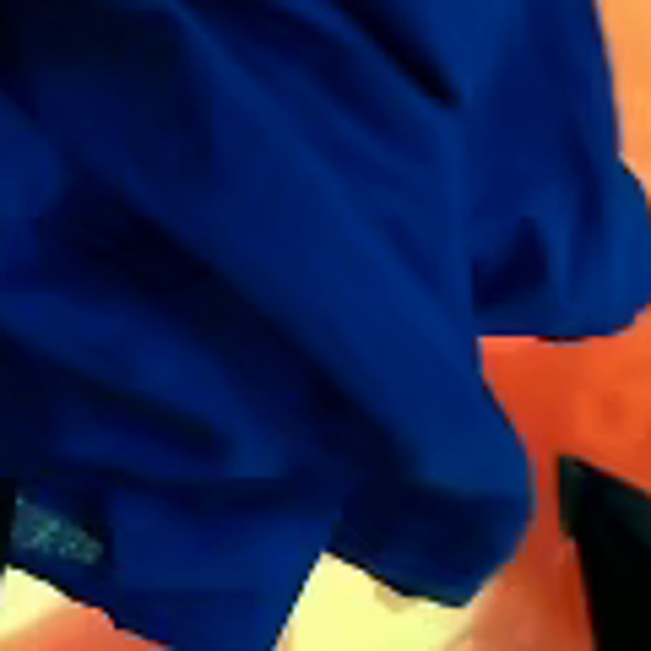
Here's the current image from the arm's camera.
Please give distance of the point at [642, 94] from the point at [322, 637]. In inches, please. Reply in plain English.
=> The distance is about 6.2 inches.
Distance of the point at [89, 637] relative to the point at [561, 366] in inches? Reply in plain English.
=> They're about 5.3 inches apart.
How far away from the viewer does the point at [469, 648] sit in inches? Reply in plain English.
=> Maybe 13.3 inches.
